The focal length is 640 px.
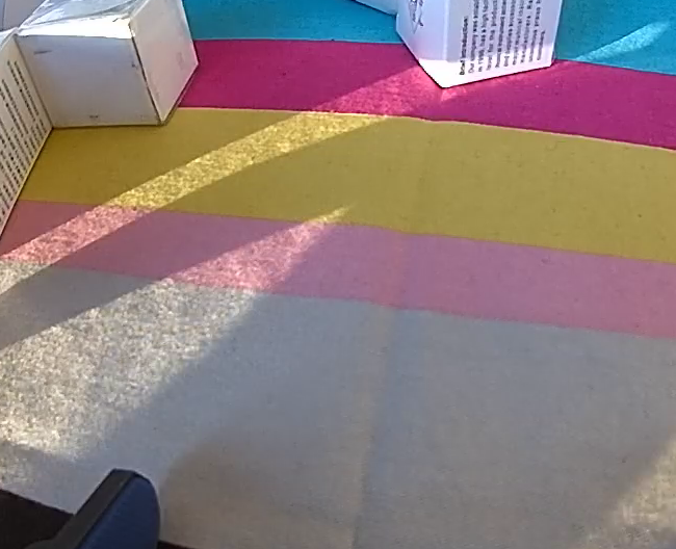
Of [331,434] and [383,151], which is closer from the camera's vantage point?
[331,434]

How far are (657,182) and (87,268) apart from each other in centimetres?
15.2

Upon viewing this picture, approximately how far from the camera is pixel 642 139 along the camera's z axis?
0.167 meters

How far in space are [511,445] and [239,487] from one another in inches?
2.09

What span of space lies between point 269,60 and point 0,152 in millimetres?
94

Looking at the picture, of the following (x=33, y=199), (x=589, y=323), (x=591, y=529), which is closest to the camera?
(x=591, y=529)

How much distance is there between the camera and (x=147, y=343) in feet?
0.462

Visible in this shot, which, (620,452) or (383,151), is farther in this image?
(383,151)

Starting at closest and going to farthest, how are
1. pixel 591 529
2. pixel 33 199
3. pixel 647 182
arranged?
pixel 591 529
pixel 647 182
pixel 33 199

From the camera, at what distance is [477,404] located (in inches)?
4.84

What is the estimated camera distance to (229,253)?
0.155m

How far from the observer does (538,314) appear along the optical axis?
0.134 metres

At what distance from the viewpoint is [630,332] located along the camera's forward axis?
0.129 meters

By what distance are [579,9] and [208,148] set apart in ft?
0.462

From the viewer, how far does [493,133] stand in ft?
0.568

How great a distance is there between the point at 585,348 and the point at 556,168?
5.7cm

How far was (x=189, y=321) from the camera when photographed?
14.4 centimetres

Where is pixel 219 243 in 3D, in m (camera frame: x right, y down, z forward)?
(-0.029, -0.008, 0.158)

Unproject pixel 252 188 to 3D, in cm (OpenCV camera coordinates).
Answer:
(-2.3, -2.3, 16.9)

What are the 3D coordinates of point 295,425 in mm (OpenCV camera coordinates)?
(-9, 30, 125)

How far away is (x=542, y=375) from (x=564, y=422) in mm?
11

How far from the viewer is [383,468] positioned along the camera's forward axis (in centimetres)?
11.7

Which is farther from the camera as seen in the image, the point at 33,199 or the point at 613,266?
the point at 33,199
